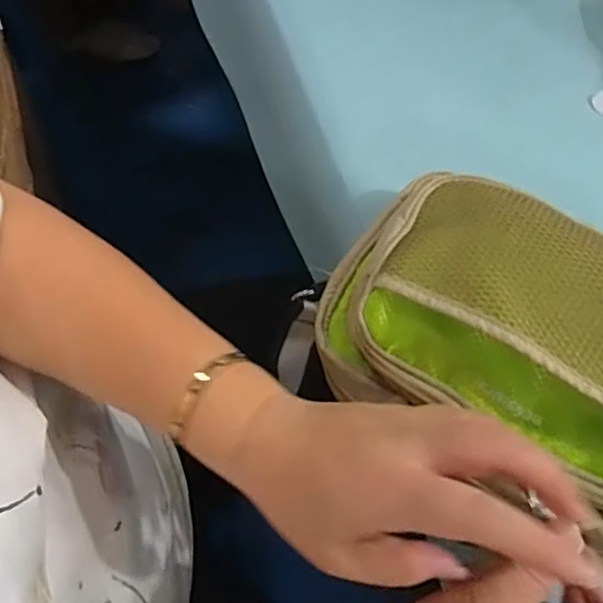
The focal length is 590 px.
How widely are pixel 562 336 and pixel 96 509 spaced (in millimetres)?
281

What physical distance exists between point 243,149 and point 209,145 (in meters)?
0.079

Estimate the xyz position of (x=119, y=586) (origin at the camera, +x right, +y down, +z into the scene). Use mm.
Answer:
(-109, 165, 357)

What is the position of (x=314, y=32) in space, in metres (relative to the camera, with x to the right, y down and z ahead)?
(0.011, -0.248, 0.518)

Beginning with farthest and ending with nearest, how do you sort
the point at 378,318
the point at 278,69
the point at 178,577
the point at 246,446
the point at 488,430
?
the point at 278,69
the point at 178,577
the point at 378,318
the point at 246,446
the point at 488,430

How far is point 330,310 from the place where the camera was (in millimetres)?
366

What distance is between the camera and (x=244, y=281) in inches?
53.29

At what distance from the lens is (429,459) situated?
262 mm

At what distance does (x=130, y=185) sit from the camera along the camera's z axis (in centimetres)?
128.7

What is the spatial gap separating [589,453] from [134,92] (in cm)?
117.0

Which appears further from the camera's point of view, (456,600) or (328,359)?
(328,359)

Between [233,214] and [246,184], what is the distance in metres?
0.075

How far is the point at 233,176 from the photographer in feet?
4.347

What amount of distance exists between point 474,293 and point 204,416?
0.500ft

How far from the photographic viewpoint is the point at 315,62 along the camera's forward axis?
529mm

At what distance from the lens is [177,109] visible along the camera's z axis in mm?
1264

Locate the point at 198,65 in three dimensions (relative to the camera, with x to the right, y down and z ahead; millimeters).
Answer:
(-230, -525, 1238)

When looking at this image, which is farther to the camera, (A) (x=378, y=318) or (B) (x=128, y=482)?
(B) (x=128, y=482)

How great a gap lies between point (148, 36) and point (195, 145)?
0.255m

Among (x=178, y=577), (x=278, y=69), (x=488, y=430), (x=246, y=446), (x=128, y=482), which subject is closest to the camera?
(x=488, y=430)

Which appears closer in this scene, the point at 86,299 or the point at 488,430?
the point at 488,430

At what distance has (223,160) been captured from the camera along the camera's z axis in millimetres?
1317

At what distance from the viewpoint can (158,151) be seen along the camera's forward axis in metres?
1.283
